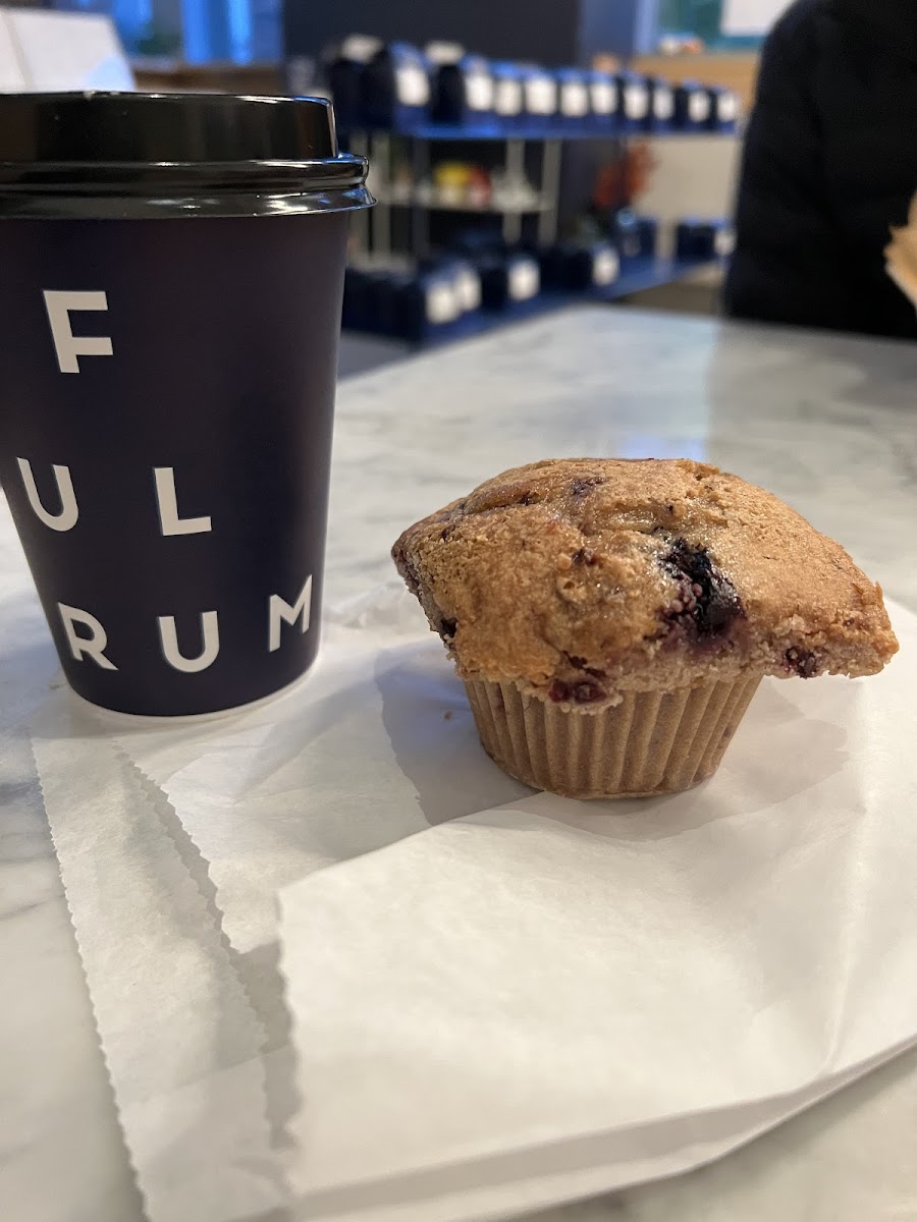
(1) Let me know the depth of the point at (x=735, y=766). Roughly is fine.
Solution: 32 centimeters
(2) Let me know the depth of the blueberry muffin at pixel (x=631, y=616). Roughly is fine.
Solution: 28 centimeters
(3) Let me know the depth of the point at (x=28, y=368). Roughly is fine.
Solution: 29 centimeters
(4) Let me know the depth of the point at (x=248, y=608). Roughly is fine.
Solution: 34 centimeters
(5) Let me know the depth of the point at (x=896, y=704). Roughly is fine.
Solution: 33 centimeters
